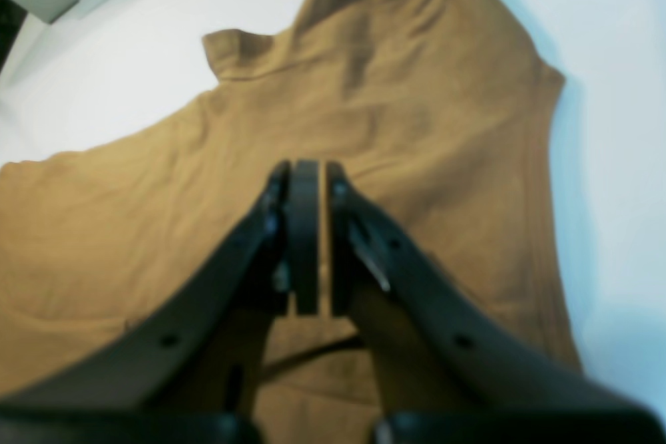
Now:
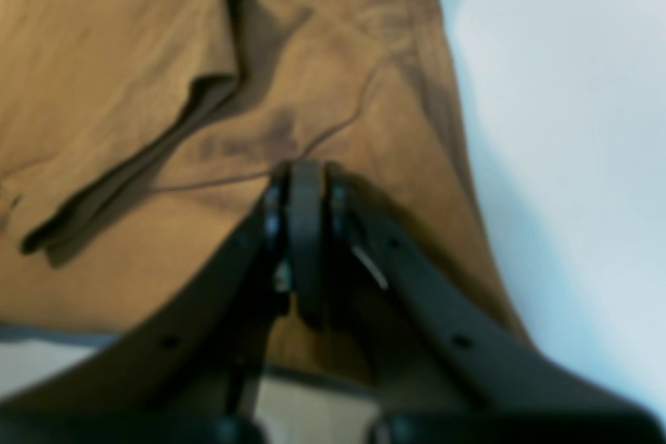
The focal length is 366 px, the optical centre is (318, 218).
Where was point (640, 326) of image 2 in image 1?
out of view
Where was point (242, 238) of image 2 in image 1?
on the gripper
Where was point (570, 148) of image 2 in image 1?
out of view
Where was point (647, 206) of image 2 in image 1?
out of view
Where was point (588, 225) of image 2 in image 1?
out of view
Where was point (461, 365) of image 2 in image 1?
on the gripper
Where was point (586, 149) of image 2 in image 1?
out of view
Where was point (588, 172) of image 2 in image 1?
out of view
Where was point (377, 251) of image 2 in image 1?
on the gripper
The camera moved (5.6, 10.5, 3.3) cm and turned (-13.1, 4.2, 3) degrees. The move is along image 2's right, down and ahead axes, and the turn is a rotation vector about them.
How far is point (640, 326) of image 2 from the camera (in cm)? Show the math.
In image 1: out of view, so can't triangulate
Depth ≈ 9.4 cm
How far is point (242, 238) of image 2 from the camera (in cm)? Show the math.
In image 1: it moves with the camera, so can't triangulate
Depth ≈ 8.7 cm
